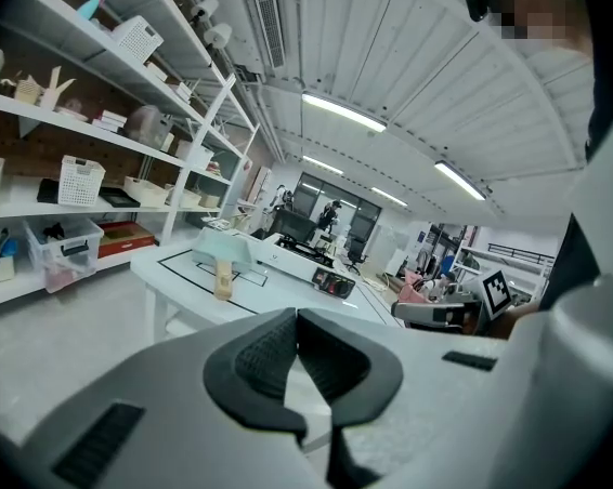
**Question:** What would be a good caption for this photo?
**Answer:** A gripper's view of a white worktable in a bright, shelf-lined workshop.

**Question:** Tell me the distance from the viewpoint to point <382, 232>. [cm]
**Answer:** 520

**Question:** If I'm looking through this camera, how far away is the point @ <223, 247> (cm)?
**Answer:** 51

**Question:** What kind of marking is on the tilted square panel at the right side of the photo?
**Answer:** It has a blocky black-and-white pattern, like a fiducial marker.

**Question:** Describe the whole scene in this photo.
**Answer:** A gripper with black, textured fingers points toward a white table in a bright workshop or lab. The table holds a pale tray, a small tan item and some equipment, and tall white shelves with baskets and bins stand along the left. Long lights hang from a white ceiling, and more equipment fills the background.

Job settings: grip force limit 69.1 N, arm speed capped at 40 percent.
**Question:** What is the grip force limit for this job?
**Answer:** The grip force limit is 69.1 N.

